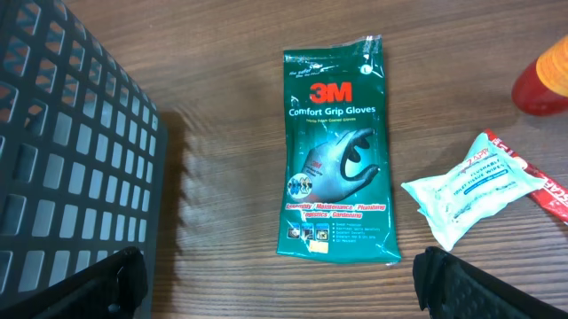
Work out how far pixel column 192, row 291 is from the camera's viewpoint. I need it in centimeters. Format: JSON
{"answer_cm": 36}

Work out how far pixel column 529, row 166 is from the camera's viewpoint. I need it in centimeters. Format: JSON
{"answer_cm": 32}

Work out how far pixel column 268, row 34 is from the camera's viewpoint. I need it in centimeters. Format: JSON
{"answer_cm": 46}

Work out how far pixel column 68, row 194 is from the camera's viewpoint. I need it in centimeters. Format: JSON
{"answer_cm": 24}

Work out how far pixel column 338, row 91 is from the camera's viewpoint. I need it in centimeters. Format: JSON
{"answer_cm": 39}

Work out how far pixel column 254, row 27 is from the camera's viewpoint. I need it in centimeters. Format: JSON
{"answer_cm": 47}

